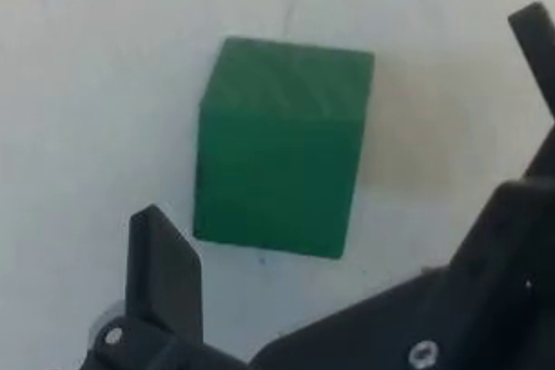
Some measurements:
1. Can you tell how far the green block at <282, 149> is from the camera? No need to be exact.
33 centimetres
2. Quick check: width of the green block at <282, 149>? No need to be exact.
5 centimetres
